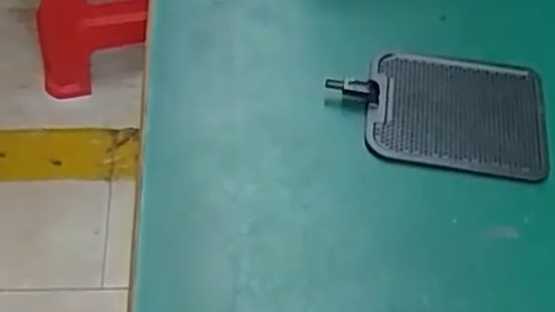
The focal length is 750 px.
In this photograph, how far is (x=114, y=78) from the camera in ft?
4.725

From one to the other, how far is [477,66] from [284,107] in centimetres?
12.0

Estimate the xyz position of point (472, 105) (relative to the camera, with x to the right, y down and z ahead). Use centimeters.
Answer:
(11.1, -2.9, 43.4)

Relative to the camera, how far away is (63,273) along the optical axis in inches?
46.02

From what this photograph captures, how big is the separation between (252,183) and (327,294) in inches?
2.79

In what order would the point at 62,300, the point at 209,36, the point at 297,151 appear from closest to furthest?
the point at 297,151
the point at 209,36
the point at 62,300

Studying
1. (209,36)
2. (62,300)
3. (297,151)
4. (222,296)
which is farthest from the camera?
(62,300)

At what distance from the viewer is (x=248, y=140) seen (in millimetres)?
414

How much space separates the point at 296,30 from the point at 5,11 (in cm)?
124.5

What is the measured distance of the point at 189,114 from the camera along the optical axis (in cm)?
42.2

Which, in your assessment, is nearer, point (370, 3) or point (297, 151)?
point (297, 151)

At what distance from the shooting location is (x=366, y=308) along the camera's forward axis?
1.203ft

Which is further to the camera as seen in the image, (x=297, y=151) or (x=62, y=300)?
(x=62, y=300)

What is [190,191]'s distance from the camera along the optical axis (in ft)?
1.295

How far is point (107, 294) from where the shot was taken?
1.163m

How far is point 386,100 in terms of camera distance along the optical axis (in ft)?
1.416

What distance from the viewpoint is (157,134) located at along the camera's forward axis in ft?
1.359

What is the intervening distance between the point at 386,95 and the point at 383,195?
2.55 inches

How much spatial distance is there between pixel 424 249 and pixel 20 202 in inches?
39.13

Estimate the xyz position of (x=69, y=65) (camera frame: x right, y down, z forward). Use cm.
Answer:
(-38.1, -16.5, 134.4)

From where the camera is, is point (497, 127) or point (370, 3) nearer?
point (497, 127)

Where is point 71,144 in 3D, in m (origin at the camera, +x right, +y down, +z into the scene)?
(-0.360, -0.020, 1.289)

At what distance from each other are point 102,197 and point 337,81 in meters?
0.884
